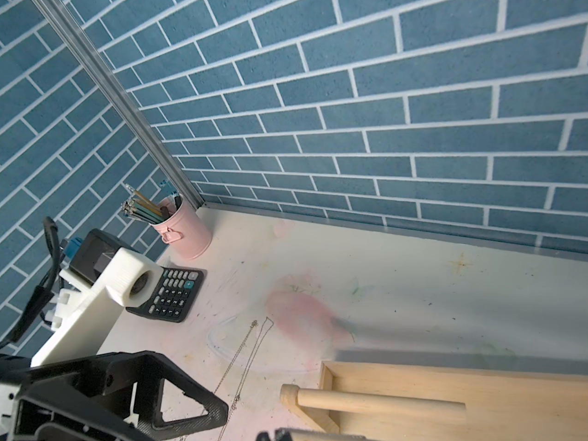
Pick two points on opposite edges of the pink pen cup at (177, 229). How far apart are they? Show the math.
Physical size ≈ 9.3 cm
Edge pixels: (163, 241), (197, 215)
Apparent size = sqrt((197 - 163)^2 + (241 - 215)^2) = 43 px
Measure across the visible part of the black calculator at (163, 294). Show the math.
Physical size ≈ 11.3 cm
Edge pixels: (153, 318), (176, 268)
Apparent size = sqrt((176 - 153)^2 + (318 - 268)^2) = 55 px
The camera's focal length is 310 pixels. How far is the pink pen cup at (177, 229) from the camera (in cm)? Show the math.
Depth = focal length * physical size / apparent size = 310 * 9.3 / 43 = 67.0 cm
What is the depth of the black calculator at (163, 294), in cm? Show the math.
Depth = focal length * physical size / apparent size = 310 * 11.3 / 55 = 63.7 cm
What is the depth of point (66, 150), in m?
0.662
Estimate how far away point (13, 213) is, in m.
0.616
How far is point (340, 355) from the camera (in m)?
0.448
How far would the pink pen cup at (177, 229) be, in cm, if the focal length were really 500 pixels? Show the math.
Depth = focal length * physical size / apparent size = 500 * 9.3 / 43 = 108.1 cm
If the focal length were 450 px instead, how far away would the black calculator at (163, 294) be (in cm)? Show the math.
Depth = focal length * physical size / apparent size = 450 * 11.3 / 55 = 92.5 cm
